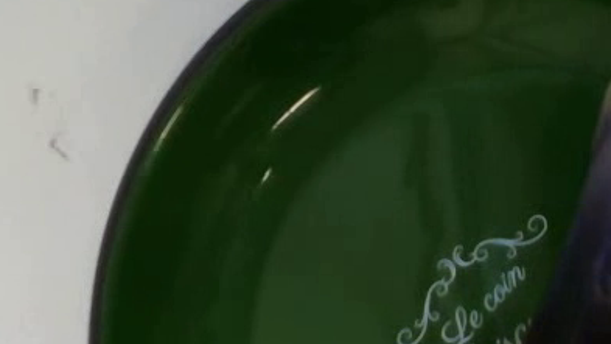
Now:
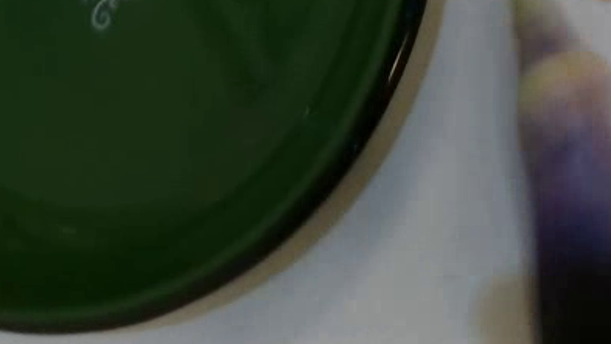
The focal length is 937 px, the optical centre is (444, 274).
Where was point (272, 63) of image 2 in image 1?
out of view
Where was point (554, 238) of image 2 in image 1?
out of view
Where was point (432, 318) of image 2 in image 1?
out of view
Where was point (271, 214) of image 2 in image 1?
out of view
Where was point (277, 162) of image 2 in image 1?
out of view
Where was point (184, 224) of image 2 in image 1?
out of view
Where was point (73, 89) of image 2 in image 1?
out of view
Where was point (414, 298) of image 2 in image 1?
out of view
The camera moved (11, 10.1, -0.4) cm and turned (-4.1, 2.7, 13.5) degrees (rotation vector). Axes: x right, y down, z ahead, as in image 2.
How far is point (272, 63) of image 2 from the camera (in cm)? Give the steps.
Match in image 1: out of view, so can't triangulate
Estimated depth ≈ 24.9 cm
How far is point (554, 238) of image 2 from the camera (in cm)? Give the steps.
Match in image 1: out of view, so can't triangulate
Estimated depth ≈ 23.6 cm
